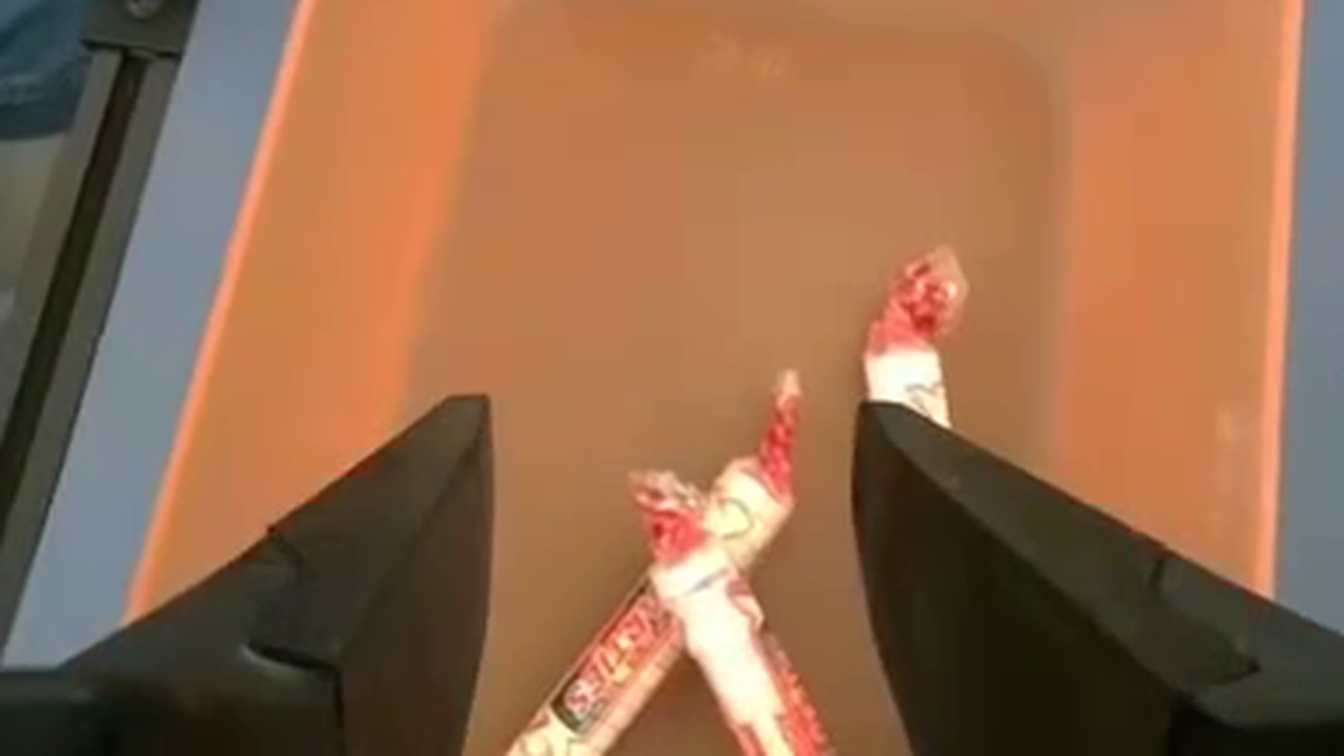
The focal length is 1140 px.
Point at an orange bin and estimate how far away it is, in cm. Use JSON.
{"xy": [397, 134], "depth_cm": 18.6}
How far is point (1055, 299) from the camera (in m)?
0.19
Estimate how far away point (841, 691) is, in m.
0.18
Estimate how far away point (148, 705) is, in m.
0.04
